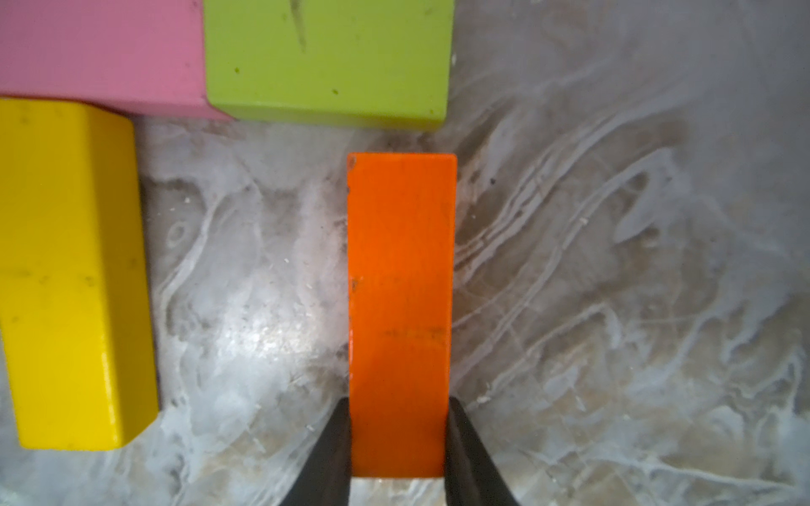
Input: How wide does the hand have to open to take the long orange wooden block located at (x=400, y=187)?
Output: About 2.8 centimetres.
Input: What is the real-world size of the long orange wooden block located at (x=400, y=187) at its longest?
Output: About 8.8 centimetres.
Input: For the log: distance between the short pink block located at (x=116, y=55) and the green block located at (x=333, y=62)?
Output: About 5.2 centimetres.
